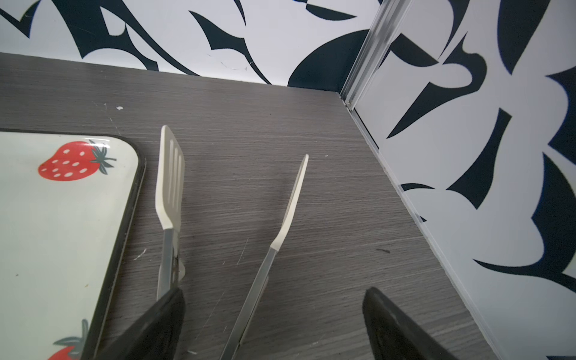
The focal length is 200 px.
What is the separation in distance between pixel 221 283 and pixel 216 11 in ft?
1.254

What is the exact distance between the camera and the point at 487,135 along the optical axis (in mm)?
252

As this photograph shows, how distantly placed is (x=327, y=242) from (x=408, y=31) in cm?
37.2

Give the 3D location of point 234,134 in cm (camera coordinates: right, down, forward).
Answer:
(-6.2, -6.7, 30.5)

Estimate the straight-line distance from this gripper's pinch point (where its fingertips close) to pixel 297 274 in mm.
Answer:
117

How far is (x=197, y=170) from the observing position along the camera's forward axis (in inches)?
9.87

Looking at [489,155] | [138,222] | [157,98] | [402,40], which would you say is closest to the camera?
[138,222]

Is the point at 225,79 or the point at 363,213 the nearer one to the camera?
the point at 363,213

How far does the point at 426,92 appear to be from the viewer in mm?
323

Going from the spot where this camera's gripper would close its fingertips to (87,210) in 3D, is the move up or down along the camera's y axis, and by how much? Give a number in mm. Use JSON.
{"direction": "up", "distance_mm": 26}

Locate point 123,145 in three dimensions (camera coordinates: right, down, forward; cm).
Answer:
(-17.2, -3.9, 23.0)

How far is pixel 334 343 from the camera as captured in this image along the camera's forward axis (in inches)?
6.88

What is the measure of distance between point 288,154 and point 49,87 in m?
0.346

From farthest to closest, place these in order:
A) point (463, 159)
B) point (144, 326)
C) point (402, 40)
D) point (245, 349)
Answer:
point (402, 40)
point (463, 159)
point (245, 349)
point (144, 326)

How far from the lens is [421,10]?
1.067 feet

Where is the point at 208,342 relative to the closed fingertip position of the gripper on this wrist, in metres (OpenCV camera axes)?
(-0.051, 0.066, 0.063)

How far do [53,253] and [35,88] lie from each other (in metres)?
0.252

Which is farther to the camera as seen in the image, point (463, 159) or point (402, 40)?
point (402, 40)

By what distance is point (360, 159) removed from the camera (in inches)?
13.34

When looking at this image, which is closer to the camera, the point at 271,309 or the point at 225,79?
the point at 271,309

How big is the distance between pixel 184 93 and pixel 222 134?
0.363 ft

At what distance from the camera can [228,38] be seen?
0.362 metres

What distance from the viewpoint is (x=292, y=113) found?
0.372 m

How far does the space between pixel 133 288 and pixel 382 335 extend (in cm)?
18.4

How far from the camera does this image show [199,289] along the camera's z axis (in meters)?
0.176

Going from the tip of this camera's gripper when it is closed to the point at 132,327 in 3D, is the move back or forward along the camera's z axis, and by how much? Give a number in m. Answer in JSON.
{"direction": "back", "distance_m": 0.029}

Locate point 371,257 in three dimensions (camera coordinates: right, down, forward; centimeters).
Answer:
(11.1, 8.2, 23.3)
